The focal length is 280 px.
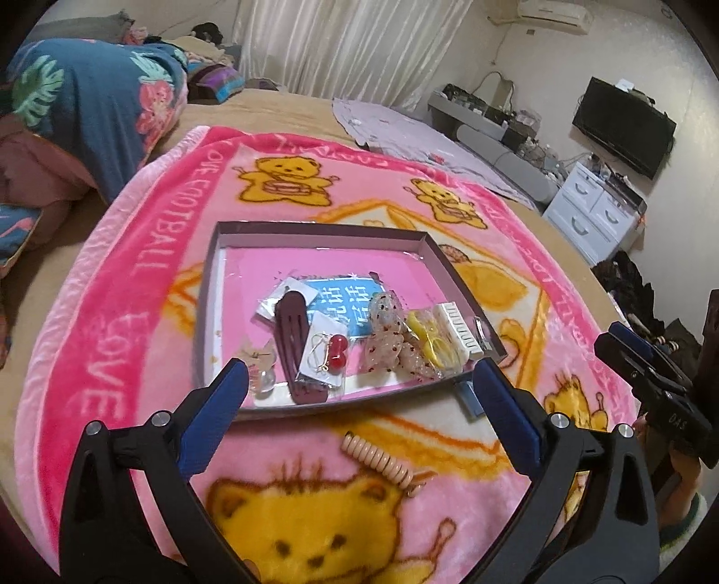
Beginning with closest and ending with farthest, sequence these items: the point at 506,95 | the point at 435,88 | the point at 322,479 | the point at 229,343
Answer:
the point at 322,479 < the point at 229,343 < the point at 506,95 < the point at 435,88

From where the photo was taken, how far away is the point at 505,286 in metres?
0.45

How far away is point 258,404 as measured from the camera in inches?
7.96

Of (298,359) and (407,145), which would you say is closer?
(298,359)

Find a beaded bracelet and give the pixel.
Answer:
(380,461)

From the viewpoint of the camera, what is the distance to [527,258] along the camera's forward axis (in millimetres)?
562

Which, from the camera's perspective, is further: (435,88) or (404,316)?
(435,88)

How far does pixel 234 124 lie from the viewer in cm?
69.8

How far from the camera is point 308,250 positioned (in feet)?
1.18

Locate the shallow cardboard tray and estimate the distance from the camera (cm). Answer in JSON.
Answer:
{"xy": [315, 232], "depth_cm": 35.4}

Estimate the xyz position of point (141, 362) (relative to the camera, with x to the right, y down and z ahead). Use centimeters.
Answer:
(-19.7, 6.9, 18.7)

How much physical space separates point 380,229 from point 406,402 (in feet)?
0.78

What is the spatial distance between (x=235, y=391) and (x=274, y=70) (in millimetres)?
2789

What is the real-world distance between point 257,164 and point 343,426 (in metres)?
0.50

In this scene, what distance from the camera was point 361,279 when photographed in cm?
34.5

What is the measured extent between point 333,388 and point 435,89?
3209 millimetres

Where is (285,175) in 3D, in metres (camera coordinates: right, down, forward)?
(-0.142, -0.213, 0.492)

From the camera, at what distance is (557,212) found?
1.39m

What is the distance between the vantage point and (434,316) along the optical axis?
0.954 ft
